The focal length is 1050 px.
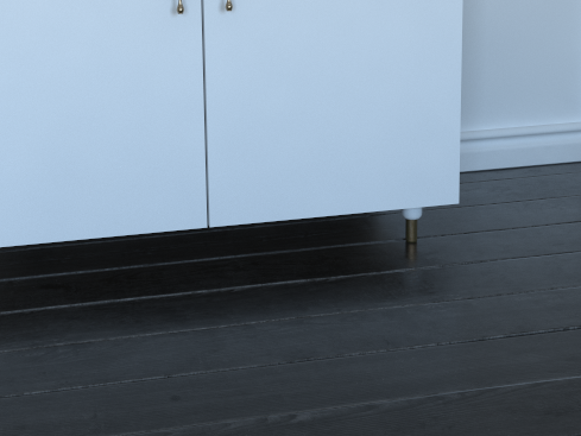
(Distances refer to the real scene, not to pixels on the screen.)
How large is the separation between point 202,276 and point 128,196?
0.26 meters

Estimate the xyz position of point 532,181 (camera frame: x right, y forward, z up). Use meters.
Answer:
(0.68, 3.06, 0.11)

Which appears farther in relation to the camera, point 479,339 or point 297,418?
point 479,339

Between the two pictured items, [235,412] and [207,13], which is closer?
[235,412]

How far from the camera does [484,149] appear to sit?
10.2ft

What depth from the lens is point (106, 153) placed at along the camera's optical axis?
7.43 ft

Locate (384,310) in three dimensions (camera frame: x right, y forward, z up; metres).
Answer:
(0.19, 2.28, -0.19)

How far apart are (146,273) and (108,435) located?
657 mm

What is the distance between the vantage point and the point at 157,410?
6.27ft

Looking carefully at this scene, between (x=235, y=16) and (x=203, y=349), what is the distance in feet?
2.29

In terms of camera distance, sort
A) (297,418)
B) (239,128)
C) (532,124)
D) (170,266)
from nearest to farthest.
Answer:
(297,418) → (239,128) → (170,266) → (532,124)

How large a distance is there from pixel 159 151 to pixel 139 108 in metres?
0.11

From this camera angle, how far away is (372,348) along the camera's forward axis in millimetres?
2128

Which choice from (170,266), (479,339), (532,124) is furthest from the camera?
(532,124)

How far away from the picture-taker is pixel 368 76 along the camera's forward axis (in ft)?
7.77

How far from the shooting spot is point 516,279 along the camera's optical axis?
7.98 ft

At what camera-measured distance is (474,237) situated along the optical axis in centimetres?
267

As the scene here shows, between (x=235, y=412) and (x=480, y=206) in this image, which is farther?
(x=480, y=206)

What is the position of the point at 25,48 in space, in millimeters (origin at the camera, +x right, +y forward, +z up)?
(-554, 2136, 349)

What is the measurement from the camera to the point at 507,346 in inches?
84.6

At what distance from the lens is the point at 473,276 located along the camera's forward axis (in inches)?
96.4

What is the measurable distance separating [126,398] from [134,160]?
560 mm

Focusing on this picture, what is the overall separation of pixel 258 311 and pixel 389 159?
48cm
